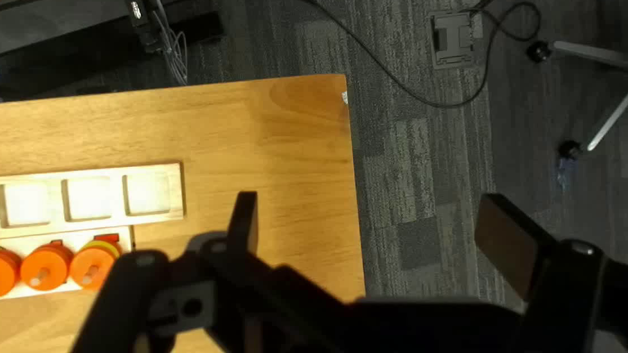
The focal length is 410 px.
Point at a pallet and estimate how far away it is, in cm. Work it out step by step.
Location: (66, 201)
Edges: (52, 172), (57, 233)
Apparent size = sqrt((57 - 52)^2 + (233 - 172)^2) = 61 px
True size: about 5.3 cm
Depth = focal length * true size / apparent size = 410 * 5.3 / 61 = 35.6 cm
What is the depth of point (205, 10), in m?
1.233
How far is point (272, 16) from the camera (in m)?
1.282
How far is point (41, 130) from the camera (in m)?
0.366
